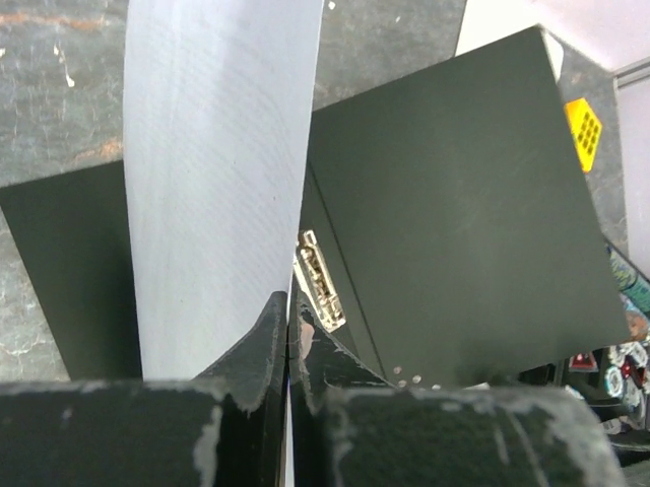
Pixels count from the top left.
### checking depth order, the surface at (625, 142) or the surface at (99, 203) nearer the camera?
the surface at (99, 203)

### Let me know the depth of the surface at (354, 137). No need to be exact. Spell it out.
four hundred forty-one millimetres

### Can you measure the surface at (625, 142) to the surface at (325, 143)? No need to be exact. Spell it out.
six hundred ninety millimetres

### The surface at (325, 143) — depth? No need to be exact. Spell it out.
four hundred forty millimetres

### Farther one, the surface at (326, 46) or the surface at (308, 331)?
the surface at (326, 46)

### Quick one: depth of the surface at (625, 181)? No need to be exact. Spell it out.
eight hundred twenty-eight millimetres

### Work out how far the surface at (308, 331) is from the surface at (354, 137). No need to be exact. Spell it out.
three hundred sixty-two millimetres

